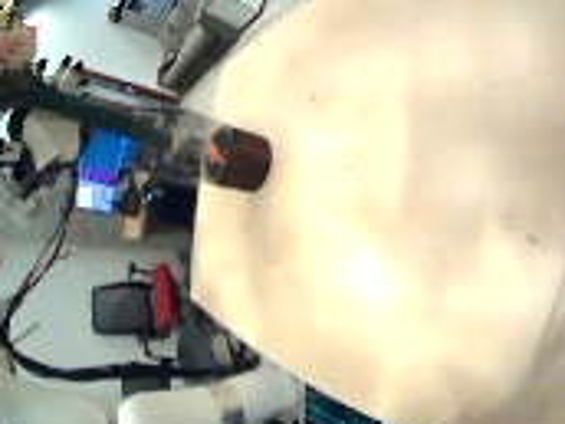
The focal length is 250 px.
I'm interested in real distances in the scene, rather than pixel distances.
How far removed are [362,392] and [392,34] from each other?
501 millimetres

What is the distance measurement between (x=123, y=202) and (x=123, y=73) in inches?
124.30

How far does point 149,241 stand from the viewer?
2423mm

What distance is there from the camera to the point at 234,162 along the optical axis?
41.6 centimetres

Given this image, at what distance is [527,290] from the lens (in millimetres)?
153

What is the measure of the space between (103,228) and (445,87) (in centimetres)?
277.2

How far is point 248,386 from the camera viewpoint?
1486mm

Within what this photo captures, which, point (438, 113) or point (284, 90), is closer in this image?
point (438, 113)

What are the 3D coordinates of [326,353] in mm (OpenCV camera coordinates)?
(58, 205, 327)

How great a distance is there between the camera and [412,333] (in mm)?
238

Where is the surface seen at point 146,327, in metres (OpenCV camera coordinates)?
(-1.116, 0.938, 1.799)

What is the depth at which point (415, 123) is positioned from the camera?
0.253m

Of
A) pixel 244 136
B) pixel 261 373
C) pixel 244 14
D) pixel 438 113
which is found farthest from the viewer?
pixel 244 14

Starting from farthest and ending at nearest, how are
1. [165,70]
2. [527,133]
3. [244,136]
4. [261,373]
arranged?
[165,70] → [261,373] → [244,136] → [527,133]

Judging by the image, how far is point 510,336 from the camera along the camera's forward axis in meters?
0.158

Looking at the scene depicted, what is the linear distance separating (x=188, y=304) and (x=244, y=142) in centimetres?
220.7

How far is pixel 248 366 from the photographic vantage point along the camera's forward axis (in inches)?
58.77

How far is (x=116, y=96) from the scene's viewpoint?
3015mm

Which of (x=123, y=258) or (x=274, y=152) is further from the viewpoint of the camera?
(x=123, y=258)

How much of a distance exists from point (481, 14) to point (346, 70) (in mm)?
215

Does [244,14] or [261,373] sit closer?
[261,373]

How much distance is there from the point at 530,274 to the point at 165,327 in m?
2.095

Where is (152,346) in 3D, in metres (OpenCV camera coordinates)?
(-1.075, 1.104, 1.784)
